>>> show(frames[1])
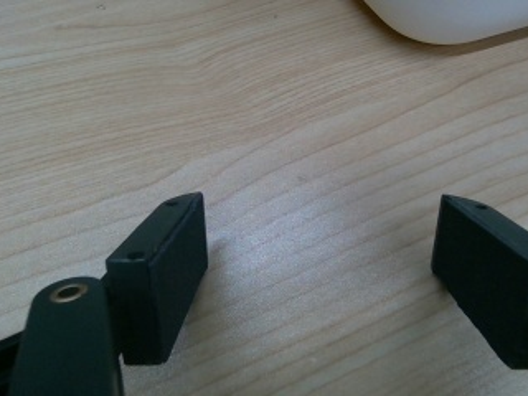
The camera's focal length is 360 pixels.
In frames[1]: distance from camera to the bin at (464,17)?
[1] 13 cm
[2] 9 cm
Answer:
1
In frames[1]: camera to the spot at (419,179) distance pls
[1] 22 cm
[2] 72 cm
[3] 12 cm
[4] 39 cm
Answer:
3
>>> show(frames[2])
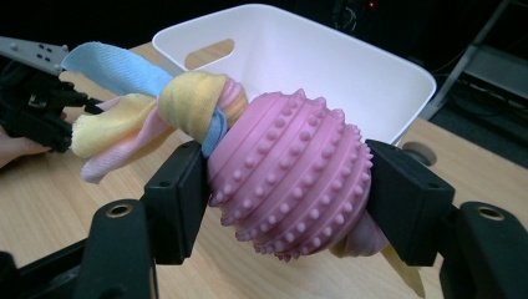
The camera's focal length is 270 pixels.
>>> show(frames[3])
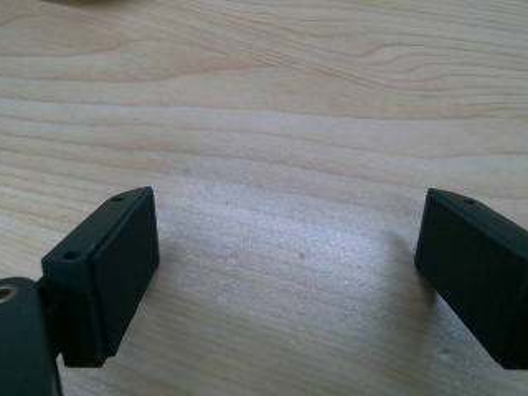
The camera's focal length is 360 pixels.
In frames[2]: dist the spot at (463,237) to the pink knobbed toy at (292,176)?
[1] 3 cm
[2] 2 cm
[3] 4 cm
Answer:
3
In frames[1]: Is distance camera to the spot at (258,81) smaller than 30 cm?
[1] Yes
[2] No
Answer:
1
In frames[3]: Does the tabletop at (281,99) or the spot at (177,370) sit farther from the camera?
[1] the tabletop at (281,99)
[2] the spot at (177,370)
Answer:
1
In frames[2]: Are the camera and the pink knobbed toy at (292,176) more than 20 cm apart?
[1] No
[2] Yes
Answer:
1
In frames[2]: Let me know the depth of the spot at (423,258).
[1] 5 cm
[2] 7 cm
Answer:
2
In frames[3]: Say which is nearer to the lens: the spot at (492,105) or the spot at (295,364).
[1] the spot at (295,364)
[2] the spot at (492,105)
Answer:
1
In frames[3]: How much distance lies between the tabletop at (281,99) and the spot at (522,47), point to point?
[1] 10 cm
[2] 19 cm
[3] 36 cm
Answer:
1
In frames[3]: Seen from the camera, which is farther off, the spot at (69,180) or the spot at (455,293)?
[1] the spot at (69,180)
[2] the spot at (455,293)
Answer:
1
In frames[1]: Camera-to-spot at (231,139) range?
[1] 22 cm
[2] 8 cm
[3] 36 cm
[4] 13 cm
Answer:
4
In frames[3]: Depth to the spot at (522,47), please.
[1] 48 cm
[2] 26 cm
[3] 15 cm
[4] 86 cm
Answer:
3
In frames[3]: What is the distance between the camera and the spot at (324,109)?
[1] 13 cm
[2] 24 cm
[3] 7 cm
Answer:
1
